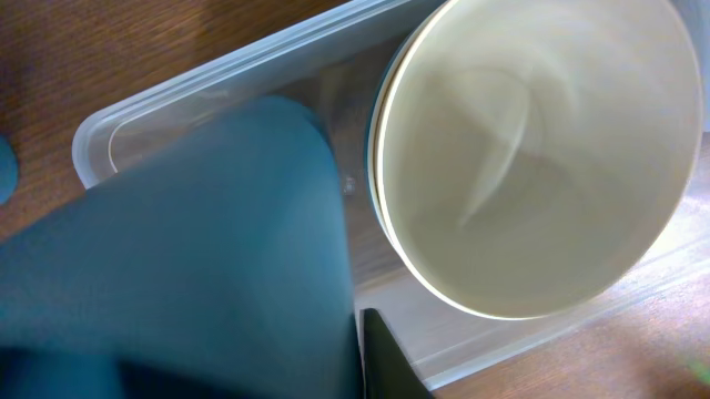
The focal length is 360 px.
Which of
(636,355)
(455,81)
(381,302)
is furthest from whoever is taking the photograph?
(636,355)

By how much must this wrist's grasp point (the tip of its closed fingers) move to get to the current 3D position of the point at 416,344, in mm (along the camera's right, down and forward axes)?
(52, 87, 205)

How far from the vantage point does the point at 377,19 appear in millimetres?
228

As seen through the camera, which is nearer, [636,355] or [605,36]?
[605,36]

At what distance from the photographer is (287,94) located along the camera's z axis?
236 mm

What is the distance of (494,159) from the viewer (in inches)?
9.20

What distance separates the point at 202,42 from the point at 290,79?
5.7cm

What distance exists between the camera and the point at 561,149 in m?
0.222

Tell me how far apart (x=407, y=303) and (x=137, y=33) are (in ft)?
0.868

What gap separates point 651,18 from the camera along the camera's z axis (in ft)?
0.531

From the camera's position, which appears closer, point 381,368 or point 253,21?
point 381,368

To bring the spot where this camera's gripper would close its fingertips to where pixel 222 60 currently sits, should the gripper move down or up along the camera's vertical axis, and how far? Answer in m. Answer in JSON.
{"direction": "up", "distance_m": 0.087}

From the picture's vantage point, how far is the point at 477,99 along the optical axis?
0.222 meters

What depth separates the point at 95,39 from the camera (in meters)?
0.216

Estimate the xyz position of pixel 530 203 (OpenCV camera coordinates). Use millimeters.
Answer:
(113, 2, 233)

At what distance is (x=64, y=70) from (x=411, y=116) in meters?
0.213

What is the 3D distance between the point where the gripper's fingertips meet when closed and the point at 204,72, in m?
0.108

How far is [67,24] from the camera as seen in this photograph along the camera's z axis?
21.3cm

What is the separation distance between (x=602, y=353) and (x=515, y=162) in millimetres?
227

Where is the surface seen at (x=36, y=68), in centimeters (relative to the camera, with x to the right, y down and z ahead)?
(-19.3, -8.0, 21.5)

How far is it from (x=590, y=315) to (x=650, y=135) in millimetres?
193

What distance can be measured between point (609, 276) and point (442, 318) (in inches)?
5.40

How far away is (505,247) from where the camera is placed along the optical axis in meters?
0.226

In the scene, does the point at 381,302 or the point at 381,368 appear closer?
the point at 381,368

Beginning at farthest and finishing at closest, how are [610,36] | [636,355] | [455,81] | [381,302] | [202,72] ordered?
[636,355], [381,302], [455,81], [610,36], [202,72]

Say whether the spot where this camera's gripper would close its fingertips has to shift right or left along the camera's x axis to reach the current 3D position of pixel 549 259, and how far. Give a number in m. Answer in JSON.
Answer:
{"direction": "right", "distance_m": 0.114}

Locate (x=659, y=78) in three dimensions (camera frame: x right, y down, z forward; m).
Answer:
(0.148, -0.060, 0.174)
